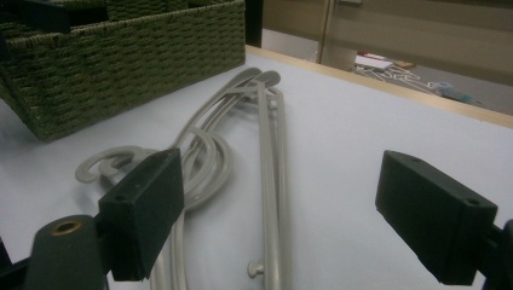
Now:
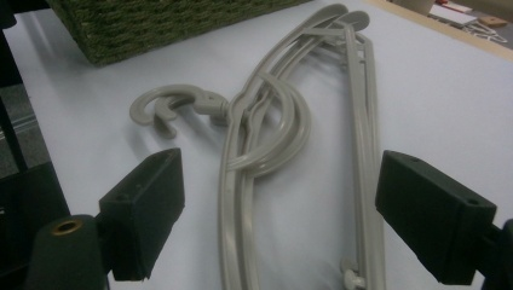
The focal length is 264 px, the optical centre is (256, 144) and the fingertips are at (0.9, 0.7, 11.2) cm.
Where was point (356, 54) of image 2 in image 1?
[267, 103]
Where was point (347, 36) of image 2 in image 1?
[259, 91]
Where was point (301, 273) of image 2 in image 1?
[232, 283]
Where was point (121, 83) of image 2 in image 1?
[69, 153]
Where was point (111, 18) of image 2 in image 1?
[59, 100]
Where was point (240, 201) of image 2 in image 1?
[173, 231]
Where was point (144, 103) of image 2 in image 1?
[89, 165]
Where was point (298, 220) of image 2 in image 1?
[227, 240]
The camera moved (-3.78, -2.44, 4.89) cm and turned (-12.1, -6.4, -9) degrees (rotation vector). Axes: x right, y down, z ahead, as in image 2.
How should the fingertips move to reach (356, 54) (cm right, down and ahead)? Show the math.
Match in image 1: (267, 103)
Lens distortion: small
Corrected for the turn = (267, 103) rotated by (12.1, 6.4, 9) degrees = (310, 47)
Shift in x = 310 − 356 = -46 px
Pixels from centre = 310 − 256 = 54 px
Depth = (focal length × move right − pixels from centre × move ahead) ÷ shift = (264 × (-3.78) − 54 × 4.89) ÷ (-46) = (-997.92 − 264.06) ÷ (-46) = -1261.98 ÷ (-46) = 27.4 cm
Right of the camera = (x − centre x) × depth ÷ focal length = (356 − 256) × 27.4 ÷ 264 = 10.4 cm
Down from the camera = (y − centre y) × depth ÷ focal length = (54 − 144) × 27.4 ÷ 264 = -9.3 cm
From the fingertips = (right, down, depth) − fingertips = (10.4, -9.3, 27.4) − (0.9, 0.7, 11.2) = (9.5, -10.0, 16.2) cm
Between the fingers? no
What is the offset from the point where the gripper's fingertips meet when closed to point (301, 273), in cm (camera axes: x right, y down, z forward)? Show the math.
Match in image 1: (232, 283)
Lens distortion: small
Corrected for the turn = (232, 283) rotated by (12.1, 6.4, 9) degrees = (247, 215)
Shift in y = 215 − 273 = -58 px
Pixels from centre = 215 − 144 = 71 px
Depth = (focal length × move down − pixels from centre × move ahead) ÷ shift = (264 × (-2.44) − 71 × 4.89) ÷ (-58) = (-644.16 − 347.19) ÷ (-58) = -991.35 ÷ (-58) = 17.1 cm
Right of the camera = (x − centre x) × depth ÷ focal length = (301 − 256) × 17.1 ÷ 264 = 2.9 cm
Down from the camera = (y − centre y) × depth ÷ focal length = (273 − 144) × 17.1 ÷ 264 = 8.4 cm
From the fingertips = (right, down, depth) − fingertips = (2.9, 8.4, 17.1) − (0.9, 0.7, 11.2) = (2.0, 7.7, 5.9) cm
Between the fingers? no
